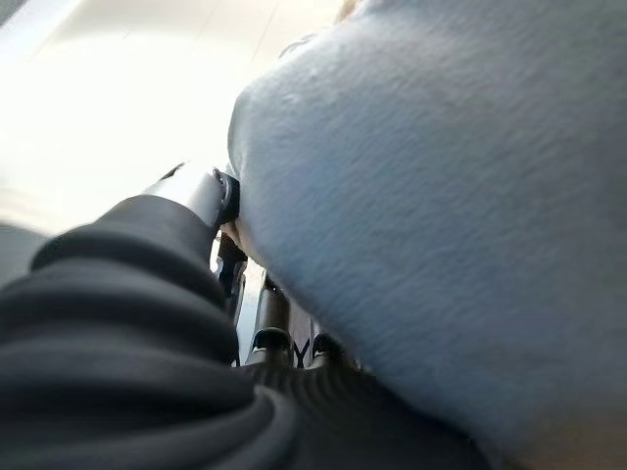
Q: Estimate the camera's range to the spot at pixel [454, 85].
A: Approximately 6.2 cm
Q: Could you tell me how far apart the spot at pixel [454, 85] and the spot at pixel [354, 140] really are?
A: Approximately 2.3 cm
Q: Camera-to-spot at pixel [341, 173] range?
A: Approximately 7.0 cm
